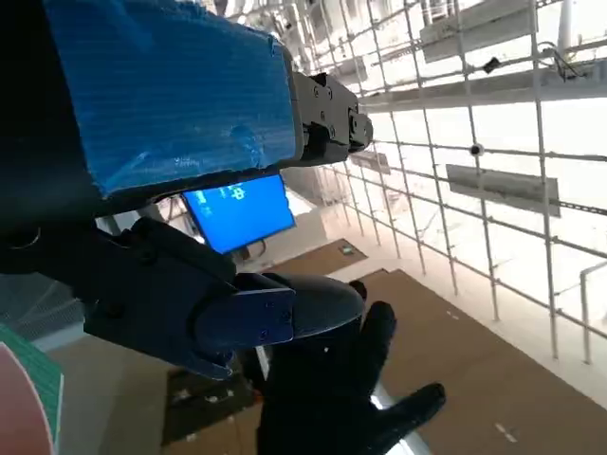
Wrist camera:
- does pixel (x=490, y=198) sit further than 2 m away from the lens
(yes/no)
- yes
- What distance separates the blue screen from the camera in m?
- 1.34 m
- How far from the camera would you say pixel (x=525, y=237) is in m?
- 2.82 m
